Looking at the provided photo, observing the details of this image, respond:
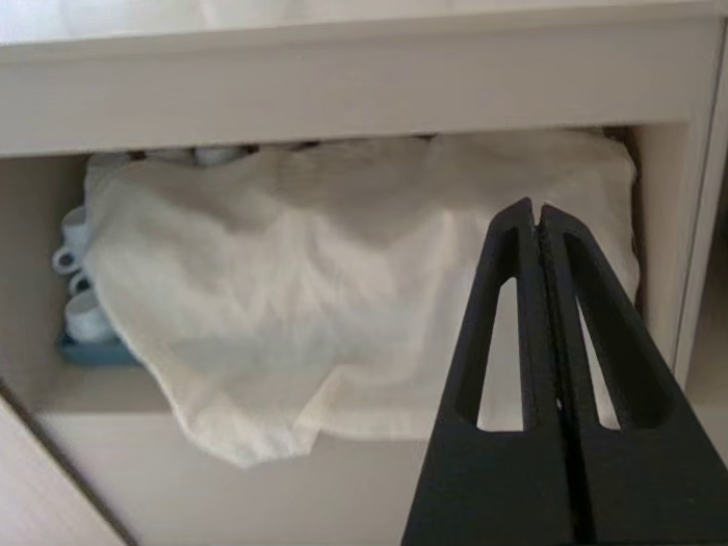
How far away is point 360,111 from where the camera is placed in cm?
58.3

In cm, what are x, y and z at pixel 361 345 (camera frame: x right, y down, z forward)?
(0.0, 9.2, 87.9)

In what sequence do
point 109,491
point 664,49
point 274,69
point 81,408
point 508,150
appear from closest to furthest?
point 664,49
point 274,69
point 508,150
point 81,408
point 109,491

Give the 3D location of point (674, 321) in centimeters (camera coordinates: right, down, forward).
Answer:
(33.5, 5.3, 68.8)

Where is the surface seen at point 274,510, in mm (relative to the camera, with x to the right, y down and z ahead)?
(-131, 360, 1071)

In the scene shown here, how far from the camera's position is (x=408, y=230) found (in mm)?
806

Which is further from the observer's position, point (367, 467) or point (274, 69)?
point (367, 467)

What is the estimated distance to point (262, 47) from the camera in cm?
55.8

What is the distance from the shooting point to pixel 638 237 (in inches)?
31.98

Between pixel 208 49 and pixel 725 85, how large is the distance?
422 mm

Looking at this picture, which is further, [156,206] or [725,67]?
[156,206]

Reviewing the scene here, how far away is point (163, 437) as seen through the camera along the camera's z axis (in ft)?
3.20

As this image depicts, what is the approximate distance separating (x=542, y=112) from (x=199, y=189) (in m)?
0.55

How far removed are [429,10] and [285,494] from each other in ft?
2.47

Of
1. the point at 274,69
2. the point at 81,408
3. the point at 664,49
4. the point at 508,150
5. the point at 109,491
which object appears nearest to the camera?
the point at 664,49

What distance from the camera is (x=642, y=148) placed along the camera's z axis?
761mm

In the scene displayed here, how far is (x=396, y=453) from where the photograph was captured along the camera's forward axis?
920mm

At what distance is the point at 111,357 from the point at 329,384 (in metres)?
0.33

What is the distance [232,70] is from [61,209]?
0.57 metres

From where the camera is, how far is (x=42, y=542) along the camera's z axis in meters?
1.21

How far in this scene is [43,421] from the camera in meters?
0.99

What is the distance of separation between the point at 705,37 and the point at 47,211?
88.4cm

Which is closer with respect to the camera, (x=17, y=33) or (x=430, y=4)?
(x=430, y=4)
